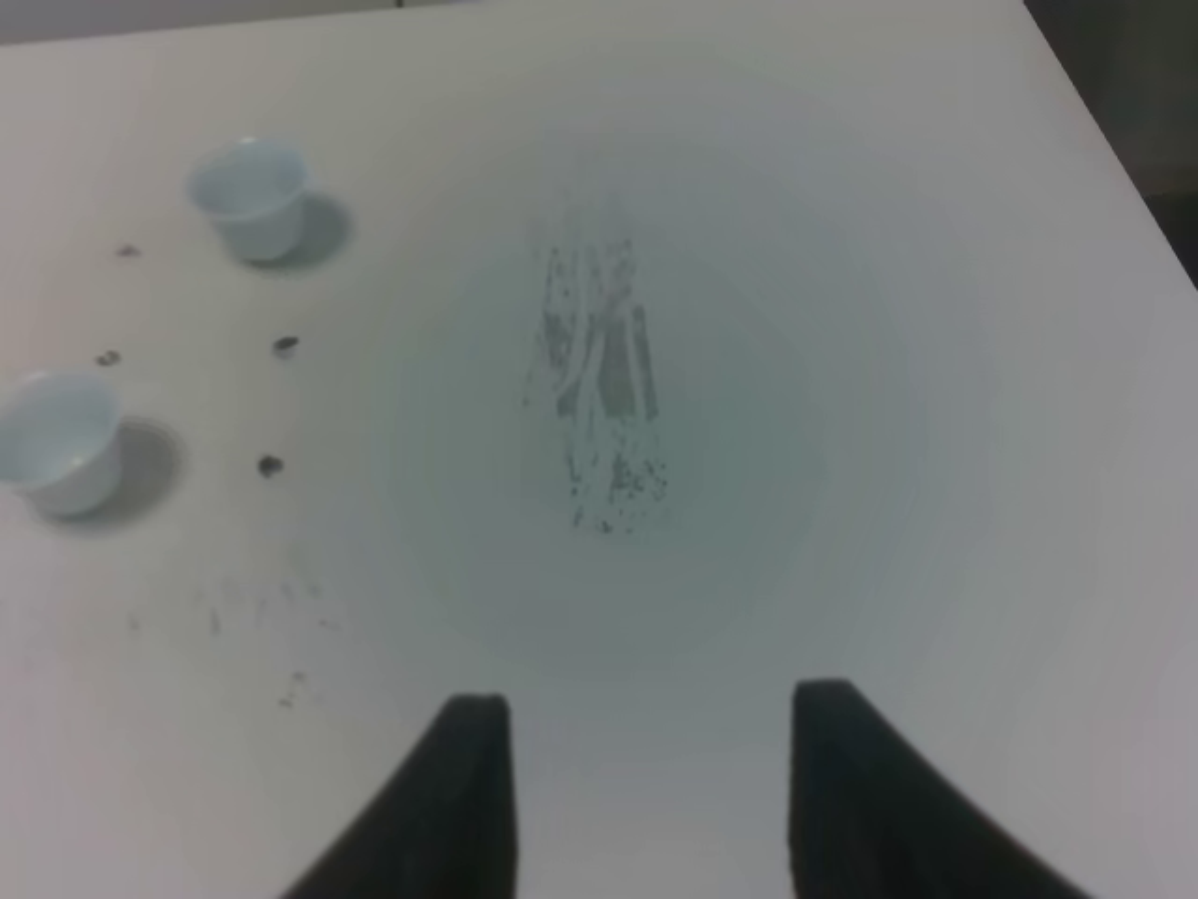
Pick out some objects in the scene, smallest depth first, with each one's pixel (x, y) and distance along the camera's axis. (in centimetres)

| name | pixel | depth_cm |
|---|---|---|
| small white cup | [58, 431] | 44.0 |
| small white cup | [251, 191] | 52.1 |

